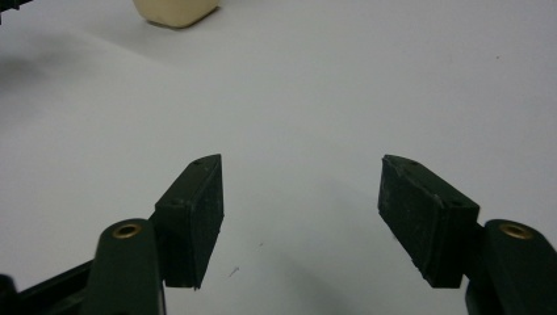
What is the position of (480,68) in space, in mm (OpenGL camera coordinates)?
(165, 72, -231)

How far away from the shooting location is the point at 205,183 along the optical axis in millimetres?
80

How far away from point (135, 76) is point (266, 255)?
0.22 metres

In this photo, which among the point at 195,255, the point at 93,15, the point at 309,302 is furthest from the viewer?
the point at 93,15

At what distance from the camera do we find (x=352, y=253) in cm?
14.3

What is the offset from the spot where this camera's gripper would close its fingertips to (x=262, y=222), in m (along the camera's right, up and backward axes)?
(-0.018, -0.030, -0.047)

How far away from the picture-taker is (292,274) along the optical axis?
0.14m

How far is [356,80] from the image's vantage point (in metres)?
0.23

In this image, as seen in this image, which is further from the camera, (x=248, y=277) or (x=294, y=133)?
(x=294, y=133)

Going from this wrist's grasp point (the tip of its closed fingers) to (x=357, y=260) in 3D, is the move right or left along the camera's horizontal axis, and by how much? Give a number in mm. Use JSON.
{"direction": "right", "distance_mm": 31}

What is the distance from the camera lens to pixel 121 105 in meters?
0.24

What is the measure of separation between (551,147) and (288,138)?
162 millimetres

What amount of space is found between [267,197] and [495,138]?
151 millimetres

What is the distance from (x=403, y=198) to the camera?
0.09 meters

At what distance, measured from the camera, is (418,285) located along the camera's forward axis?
0.13 meters

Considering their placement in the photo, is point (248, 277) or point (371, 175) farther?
point (371, 175)

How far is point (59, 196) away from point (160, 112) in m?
0.09

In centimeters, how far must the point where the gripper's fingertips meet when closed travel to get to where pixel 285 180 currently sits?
6.5

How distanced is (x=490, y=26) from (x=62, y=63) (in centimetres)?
43.6

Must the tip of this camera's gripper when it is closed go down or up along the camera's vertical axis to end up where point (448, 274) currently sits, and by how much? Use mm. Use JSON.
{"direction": "down", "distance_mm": 24}

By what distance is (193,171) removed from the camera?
0.09 metres

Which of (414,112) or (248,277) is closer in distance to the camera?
(248,277)

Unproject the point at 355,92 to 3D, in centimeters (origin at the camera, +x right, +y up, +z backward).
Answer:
(6.1, 5.1, -22.6)

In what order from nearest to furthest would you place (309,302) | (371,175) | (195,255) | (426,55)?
(195,255)
(309,302)
(371,175)
(426,55)

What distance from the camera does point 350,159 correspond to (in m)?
0.18

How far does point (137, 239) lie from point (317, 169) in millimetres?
130

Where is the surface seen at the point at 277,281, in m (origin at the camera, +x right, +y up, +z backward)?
(0.000, -0.060, -0.138)
